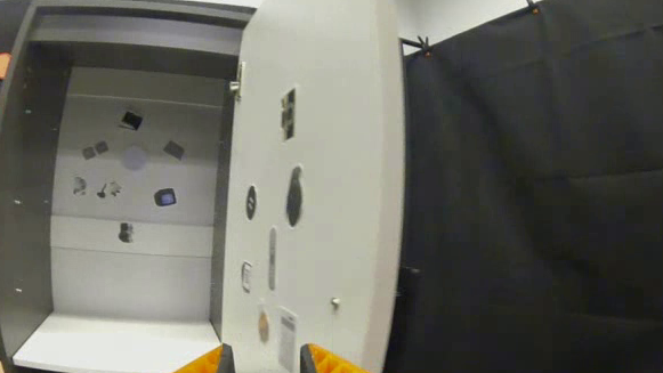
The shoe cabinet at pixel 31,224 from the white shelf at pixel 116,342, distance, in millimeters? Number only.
283
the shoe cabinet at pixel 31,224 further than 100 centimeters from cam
no
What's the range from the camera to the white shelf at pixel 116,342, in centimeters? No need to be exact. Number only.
51
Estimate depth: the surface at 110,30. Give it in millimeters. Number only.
424
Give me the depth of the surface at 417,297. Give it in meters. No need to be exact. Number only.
1.16
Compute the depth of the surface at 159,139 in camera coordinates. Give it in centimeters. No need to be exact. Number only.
73
